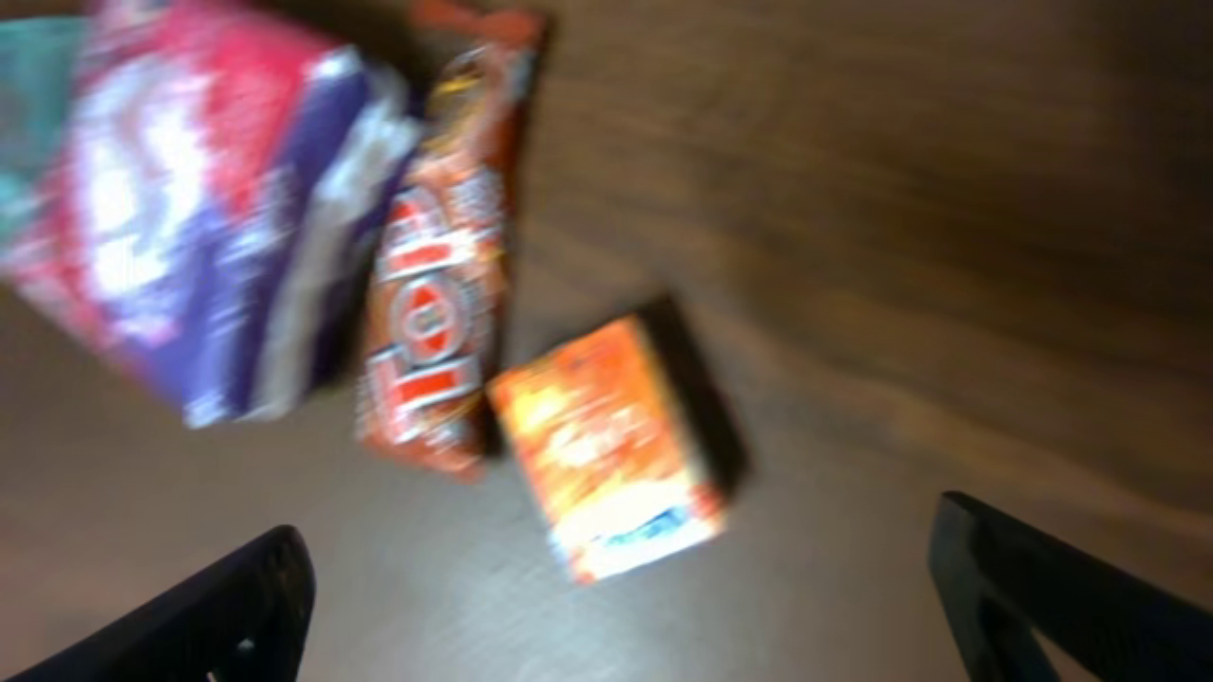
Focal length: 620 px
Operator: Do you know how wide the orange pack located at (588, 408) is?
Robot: 52 mm
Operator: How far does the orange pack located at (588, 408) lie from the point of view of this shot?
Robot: 190 mm
